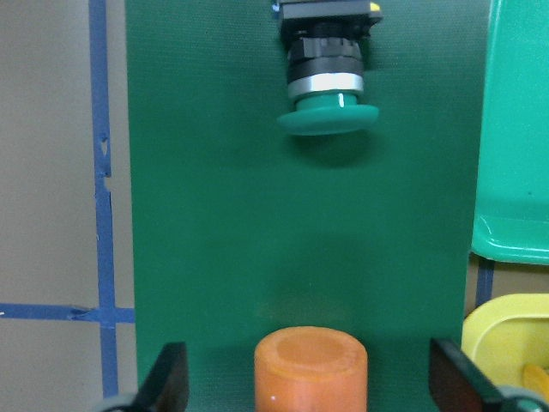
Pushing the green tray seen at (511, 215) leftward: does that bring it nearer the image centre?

yes

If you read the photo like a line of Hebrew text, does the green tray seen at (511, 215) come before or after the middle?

before

